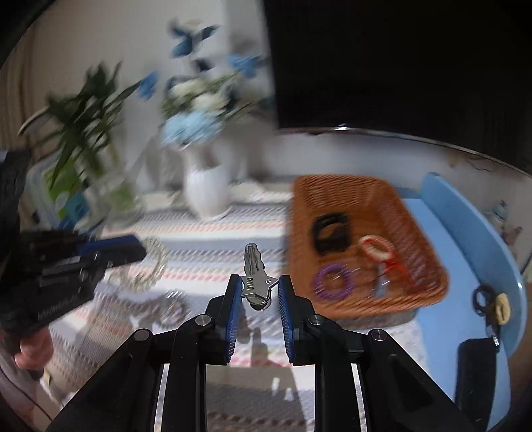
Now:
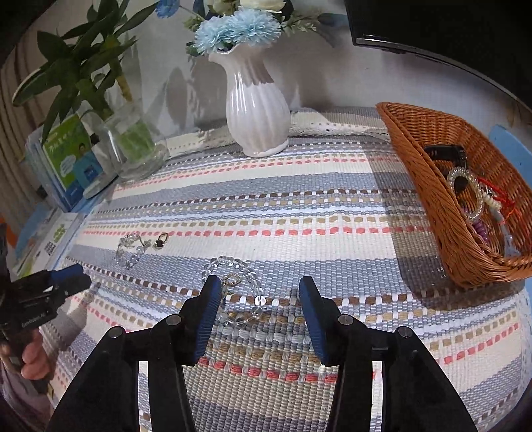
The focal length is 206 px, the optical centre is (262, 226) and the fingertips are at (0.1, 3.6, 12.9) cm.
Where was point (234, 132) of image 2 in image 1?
[190, 202]
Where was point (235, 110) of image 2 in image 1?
[190, 188]
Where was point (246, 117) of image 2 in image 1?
[198, 193]
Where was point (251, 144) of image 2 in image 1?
[202, 212]
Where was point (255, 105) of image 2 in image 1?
[204, 184]
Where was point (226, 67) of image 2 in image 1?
[183, 156]
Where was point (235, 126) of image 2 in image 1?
[190, 198]
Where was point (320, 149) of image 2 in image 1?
[252, 215]
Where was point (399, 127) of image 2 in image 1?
[306, 198]
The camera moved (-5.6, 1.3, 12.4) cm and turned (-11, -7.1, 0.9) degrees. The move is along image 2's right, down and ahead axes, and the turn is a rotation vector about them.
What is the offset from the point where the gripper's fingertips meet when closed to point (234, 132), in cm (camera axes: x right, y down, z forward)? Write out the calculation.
Same point in image 1: (190, 202)
Lens distortion: too large to triangulate
Estimated depth ≈ 27.2 cm
Right of the camera ≈ -3.9 cm
Down from the camera ≈ -13.7 cm
Offset = (right, down, depth) - fingertips = (-3.9, -13.7, 27.2) - (0.1, 3.6, 12.9) = (-4.0, -17.3, 14.3) cm
Would closing now pinch that exact spot? no
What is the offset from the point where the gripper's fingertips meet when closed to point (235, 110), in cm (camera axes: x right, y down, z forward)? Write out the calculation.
Same point in image 1: (190, 188)
Lens distortion: too large to triangulate
Estimated depth ≈ 24.6 cm
Right of the camera ≈ -3.7 cm
Down from the camera ≈ -15.8 cm
Offset = (right, down, depth) - fingertips = (-3.7, -15.8, 24.6) - (0.1, 3.6, 12.9) = (-3.8, -19.4, 11.7) cm
Would closing now pinch that exact spot? no
